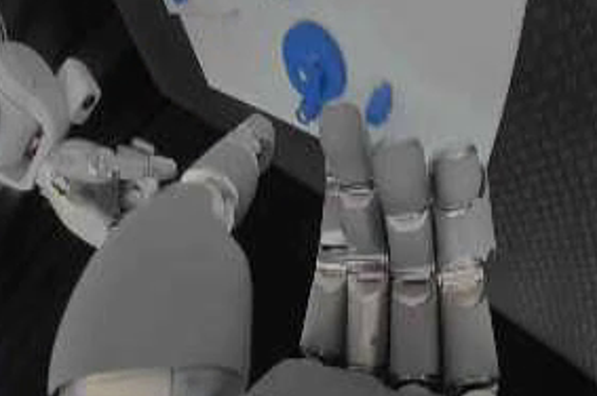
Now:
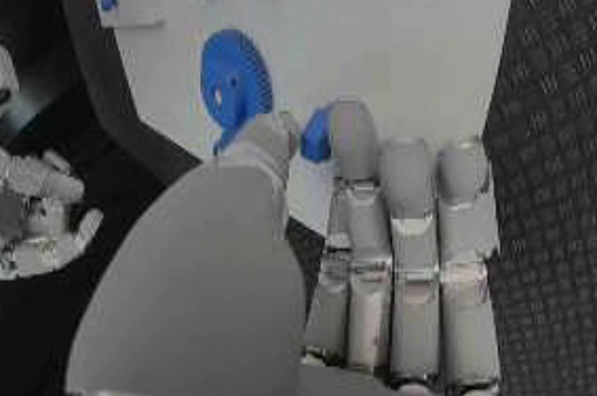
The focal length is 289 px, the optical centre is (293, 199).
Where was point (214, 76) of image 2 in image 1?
[296, 58]
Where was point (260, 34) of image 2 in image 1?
[336, 30]
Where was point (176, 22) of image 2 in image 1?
[252, 12]
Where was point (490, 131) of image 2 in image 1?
[514, 104]
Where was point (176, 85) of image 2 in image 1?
[254, 62]
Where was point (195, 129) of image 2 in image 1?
[279, 98]
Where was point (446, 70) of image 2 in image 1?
[481, 63]
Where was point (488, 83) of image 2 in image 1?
[511, 73]
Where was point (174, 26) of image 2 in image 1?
[250, 15]
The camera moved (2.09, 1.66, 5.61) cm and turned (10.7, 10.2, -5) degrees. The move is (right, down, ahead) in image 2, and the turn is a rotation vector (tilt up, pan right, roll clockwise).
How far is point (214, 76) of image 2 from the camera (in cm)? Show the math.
In image 1: (296, 58)
Lens distortion: too large to triangulate
Depth by eye ≈ 17.5 cm
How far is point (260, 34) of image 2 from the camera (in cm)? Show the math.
In image 1: (336, 30)
Lens distortion: too large to triangulate
Depth by eye ≈ 15.5 cm
